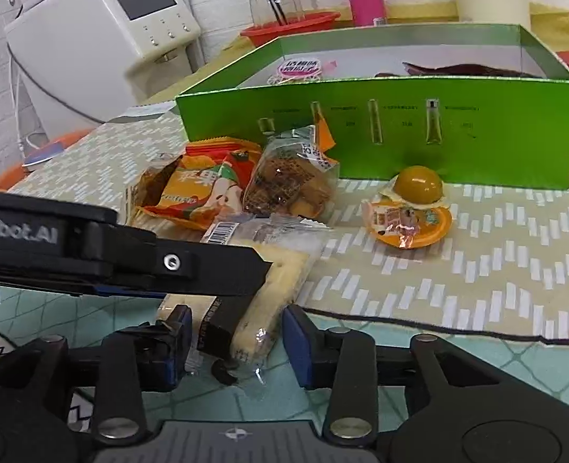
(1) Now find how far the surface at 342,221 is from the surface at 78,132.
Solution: About 82.6 cm.
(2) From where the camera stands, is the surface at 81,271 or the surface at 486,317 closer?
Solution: The surface at 81,271.
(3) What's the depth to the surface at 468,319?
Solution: About 15.4 cm.
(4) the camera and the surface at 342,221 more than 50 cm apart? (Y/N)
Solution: N.
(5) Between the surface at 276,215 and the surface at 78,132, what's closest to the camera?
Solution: The surface at 276,215.
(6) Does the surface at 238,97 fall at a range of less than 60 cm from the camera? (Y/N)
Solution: Y.
